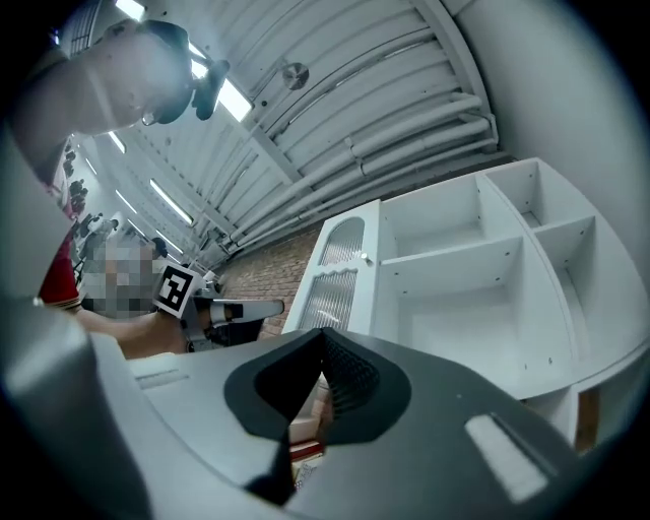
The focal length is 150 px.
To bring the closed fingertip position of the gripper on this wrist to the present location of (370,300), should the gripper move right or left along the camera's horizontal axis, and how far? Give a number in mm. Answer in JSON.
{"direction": "right", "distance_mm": 116}

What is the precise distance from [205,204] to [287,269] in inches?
90.58

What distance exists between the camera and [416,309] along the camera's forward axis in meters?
0.49

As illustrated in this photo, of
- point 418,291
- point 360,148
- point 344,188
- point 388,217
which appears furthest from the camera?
point 344,188

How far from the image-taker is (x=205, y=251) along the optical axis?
3382 millimetres

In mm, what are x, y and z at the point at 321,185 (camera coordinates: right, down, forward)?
(-49, -802, 1657)

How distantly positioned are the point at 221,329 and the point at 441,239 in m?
0.80

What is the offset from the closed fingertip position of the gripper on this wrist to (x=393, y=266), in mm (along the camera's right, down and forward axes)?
(200, -22, 309)

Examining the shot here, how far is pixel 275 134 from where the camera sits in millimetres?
1306

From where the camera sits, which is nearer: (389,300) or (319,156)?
(389,300)

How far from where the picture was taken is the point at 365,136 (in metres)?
1.16

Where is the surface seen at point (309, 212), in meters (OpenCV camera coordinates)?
(-0.168, -0.442, 1.536)

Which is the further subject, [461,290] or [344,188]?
[344,188]

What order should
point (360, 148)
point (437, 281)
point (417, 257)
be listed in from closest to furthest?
point (417, 257)
point (437, 281)
point (360, 148)

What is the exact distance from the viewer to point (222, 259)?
333.8 cm

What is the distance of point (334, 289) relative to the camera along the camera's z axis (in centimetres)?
47.3

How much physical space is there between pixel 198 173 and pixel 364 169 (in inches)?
100.25

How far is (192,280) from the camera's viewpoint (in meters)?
0.17

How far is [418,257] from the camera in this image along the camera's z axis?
36.5 cm

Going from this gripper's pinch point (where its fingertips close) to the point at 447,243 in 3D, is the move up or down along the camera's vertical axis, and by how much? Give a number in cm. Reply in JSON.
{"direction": "up", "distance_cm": 10.7}

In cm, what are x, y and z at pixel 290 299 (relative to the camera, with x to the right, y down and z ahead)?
(-25.0, 31.2, 107.1)

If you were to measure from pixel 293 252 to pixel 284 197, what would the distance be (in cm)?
55.9

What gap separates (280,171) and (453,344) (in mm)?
1781

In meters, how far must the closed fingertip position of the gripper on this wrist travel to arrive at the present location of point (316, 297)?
0.40

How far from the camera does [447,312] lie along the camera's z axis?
415mm

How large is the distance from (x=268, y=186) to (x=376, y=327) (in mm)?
2063

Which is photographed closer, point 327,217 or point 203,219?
point 327,217
